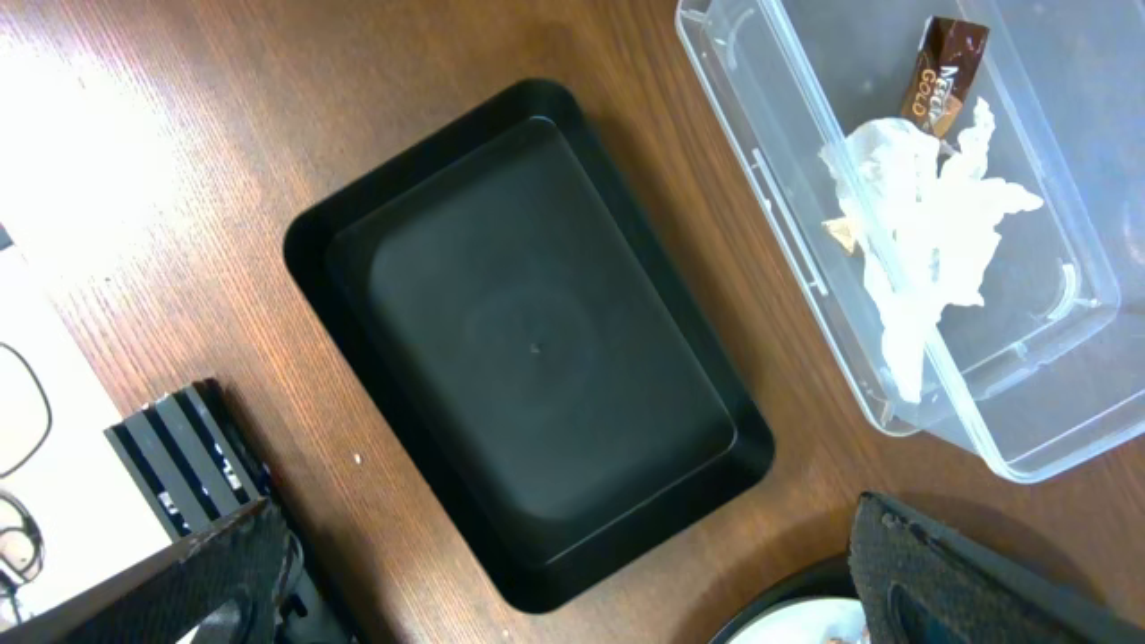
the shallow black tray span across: 19.6 centimetres.
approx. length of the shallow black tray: 28.0 centimetres.
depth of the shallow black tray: 36.4 centimetres.
